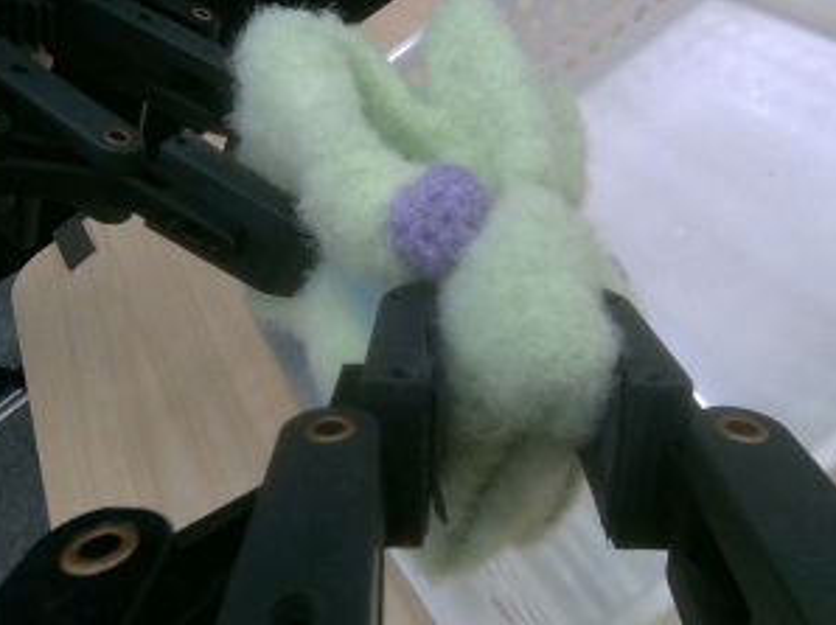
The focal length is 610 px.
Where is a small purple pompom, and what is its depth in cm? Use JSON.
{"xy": [441, 205], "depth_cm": 9.4}
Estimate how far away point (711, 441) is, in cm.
6.6
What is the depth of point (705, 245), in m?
0.25
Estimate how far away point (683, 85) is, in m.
0.29
